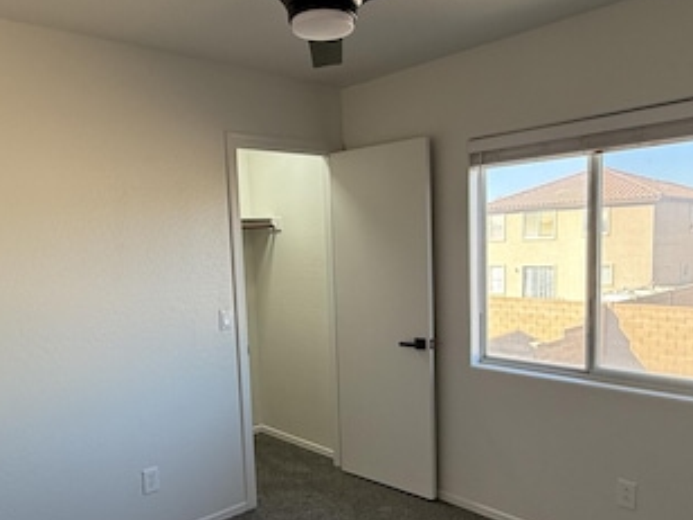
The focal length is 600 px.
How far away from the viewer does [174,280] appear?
3.03m

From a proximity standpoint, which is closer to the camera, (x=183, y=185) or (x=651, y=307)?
(x=651, y=307)

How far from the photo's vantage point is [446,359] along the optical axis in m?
3.32

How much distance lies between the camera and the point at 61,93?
2.68 metres

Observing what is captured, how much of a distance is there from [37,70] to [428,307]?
85.0 inches

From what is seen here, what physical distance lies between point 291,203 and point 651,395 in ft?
8.71

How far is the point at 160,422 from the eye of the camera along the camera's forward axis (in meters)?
2.96

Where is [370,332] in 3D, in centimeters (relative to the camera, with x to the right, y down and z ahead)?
(14, 45, 361)

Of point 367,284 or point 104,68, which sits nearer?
point 104,68

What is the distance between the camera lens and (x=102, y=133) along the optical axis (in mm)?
2800

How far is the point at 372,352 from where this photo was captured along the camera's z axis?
360 cm

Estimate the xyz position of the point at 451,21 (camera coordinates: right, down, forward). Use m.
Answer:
(0.45, -1.02, 2.73)

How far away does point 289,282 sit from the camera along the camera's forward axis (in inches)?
175

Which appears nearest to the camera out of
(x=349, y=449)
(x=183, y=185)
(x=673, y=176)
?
(x=673, y=176)

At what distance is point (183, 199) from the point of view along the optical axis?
306 cm

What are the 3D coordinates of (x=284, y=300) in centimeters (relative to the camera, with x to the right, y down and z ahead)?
(-46, 32, 449)

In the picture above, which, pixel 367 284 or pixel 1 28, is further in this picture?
pixel 367 284

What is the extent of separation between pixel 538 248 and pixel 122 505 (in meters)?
2.37

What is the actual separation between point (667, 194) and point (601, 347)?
0.72m

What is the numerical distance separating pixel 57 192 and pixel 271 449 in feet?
8.09

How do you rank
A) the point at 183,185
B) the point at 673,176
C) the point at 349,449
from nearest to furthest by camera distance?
the point at 673,176 < the point at 183,185 < the point at 349,449

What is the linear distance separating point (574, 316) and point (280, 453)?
2.35 metres

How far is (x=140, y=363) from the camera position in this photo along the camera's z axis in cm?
289
